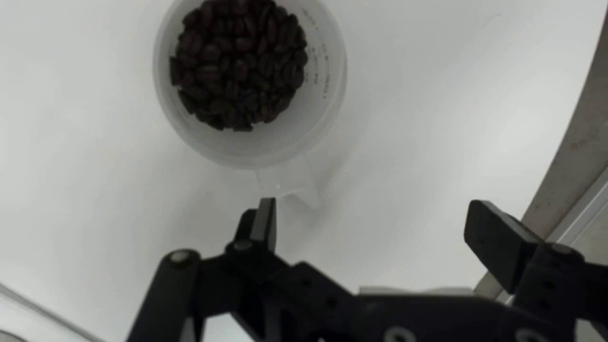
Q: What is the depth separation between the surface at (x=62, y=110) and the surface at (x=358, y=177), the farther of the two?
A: 6.7 centimeters
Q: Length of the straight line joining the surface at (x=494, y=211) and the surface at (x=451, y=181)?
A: 16.7 centimeters
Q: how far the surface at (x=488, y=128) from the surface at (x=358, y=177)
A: 12.0 centimeters
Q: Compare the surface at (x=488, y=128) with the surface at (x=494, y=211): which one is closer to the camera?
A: the surface at (x=494, y=211)
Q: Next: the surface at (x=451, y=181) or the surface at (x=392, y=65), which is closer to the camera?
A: the surface at (x=392, y=65)
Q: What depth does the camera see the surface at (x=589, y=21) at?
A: 28.4 centimeters
